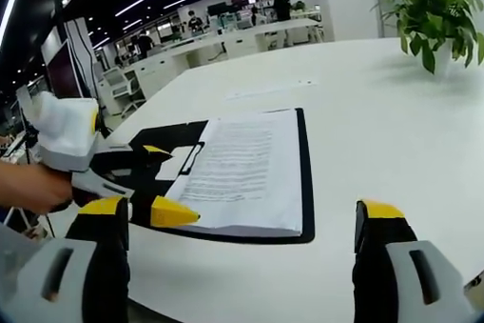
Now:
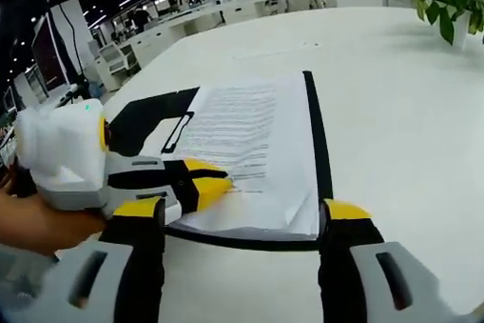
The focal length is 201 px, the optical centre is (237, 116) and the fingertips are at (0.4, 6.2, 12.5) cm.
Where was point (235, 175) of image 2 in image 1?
[241, 189]
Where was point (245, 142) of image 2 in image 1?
[248, 165]
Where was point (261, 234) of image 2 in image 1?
[260, 232]
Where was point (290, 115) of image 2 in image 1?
[283, 146]
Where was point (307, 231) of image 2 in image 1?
[294, 228]
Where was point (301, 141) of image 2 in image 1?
[292, 166]
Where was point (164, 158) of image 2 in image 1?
[183, 179]
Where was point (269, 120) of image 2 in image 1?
[267, 150]
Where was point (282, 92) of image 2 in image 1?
[278, 127]
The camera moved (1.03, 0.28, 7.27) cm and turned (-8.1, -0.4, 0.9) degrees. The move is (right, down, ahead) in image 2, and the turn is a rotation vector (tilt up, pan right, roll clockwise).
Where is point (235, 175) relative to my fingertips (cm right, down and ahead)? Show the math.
Match in image 1: (241, 189)
Lens distortion: too large to triangulate
Estimated depth ~ 20.8 cm
Right of the camera ~ -0.3 cm
Down from the camera ~ 6.3 cm
From the fingertips = (right, down, depth) - fingertips = (-0.3, 6.3, 20.8) - (0.4, 6.2, 12.5) = (-0.7, 0.1, 8.3) cm
Is that point where the fingertips would close? no
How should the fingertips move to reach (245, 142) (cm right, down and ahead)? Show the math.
Match in image 1: (248, 165)
Lens distortion: small
Without the rotation = (248, 165) rotated by (8.1, 0.4, -0.9) degrees = (250, 136)
Disparity in y = 136 - 142 = -6 px, too small to triangulate
Estimated depth ~ 24.8 cm
Right of the camera = (x - centre x) * depth / focal length = (245 - 237) * 24.8 / 201 = 1.0 cm
Down from the camera = (y - centre y) * depth / focal length = (142 - 116) * 24.8 / 201 = 3.2 cm
From the fingertips = (right, down, depth) - fingertips = (1.0, 3.2, 24.8) - (0.4, 6.2, 12.5) = (0.6, -3.0, 12.3) cm
Is that point where the fingertips would close? no
